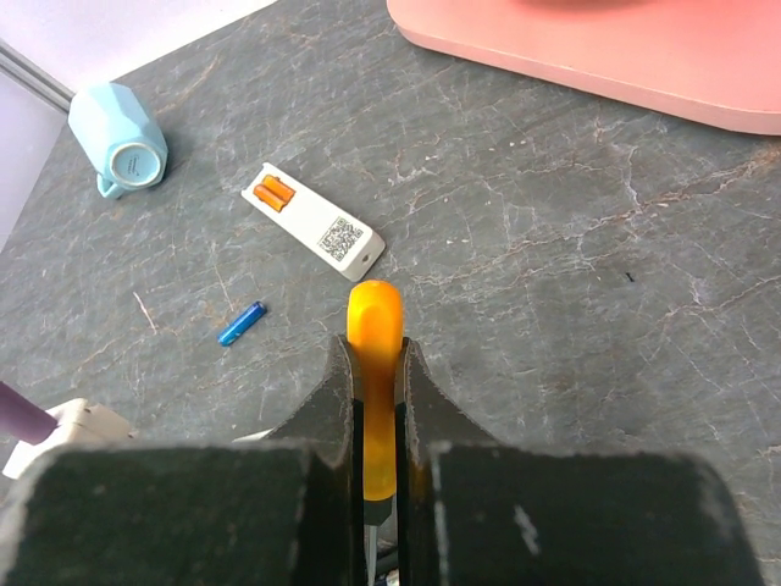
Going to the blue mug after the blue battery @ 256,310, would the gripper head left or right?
left
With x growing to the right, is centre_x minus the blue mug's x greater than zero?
yes
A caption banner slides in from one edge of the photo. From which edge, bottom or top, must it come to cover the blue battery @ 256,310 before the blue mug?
bottom
